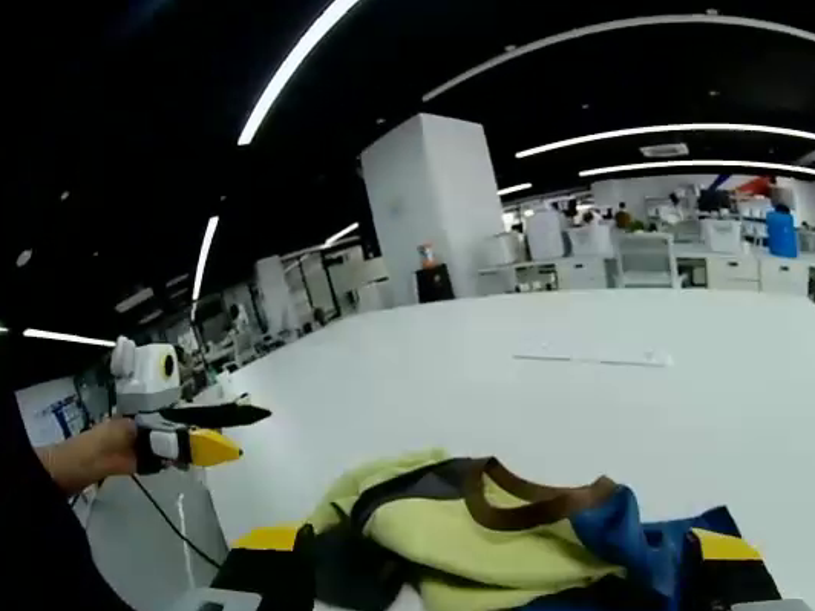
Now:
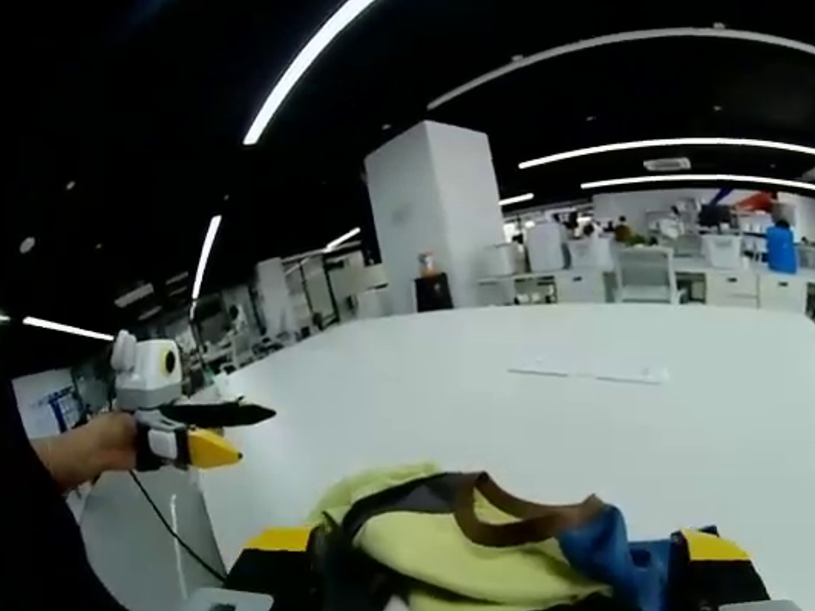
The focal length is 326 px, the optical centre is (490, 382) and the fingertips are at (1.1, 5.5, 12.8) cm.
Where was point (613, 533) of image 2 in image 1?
[626, 513]
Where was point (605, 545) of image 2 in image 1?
[619, 525]
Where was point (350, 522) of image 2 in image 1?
[358, 512]
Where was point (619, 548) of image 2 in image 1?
[632, 528]
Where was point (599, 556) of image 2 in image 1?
[613, 536]
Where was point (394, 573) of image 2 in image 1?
[405, 561]
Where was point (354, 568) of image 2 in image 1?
[363, 558]
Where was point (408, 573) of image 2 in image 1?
[418, 560]
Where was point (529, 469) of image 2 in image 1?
[537, 452]
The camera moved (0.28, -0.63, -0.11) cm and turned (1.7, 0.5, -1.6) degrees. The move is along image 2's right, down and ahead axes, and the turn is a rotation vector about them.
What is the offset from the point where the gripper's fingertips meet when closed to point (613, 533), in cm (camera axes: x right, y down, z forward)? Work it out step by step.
In image 1: (626, 513)
Lens distortion: too large to triangulate
Estimated depth ≈ 17.8 cm
Right of the camera ≈ 7.7 cm
Down from the camera ≈ 9.5 cm
Offset = (right, down, depth) - fingertips = (7.7, 9.5, 17.8) - (1.1, 5.5, 12.8) = (6.6, 4.0, 5.0) cm
Between the fingers? no
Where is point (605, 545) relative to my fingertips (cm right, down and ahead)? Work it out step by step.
In image 1: (619, 525)
Lens distortion: too large to triangulate
Estimated depth ≈ 17.2 cm
Right of the camera ≈ 7.0 cm
Down from the camera ≈ 10.0 cm
Offset = (right, down, depth) - fingertips = (7.0, 10.0, 17.2) - (1.1, 5.5, 12.8) = (5.9, 4.5, 4.4) cm
Between the fingers? no
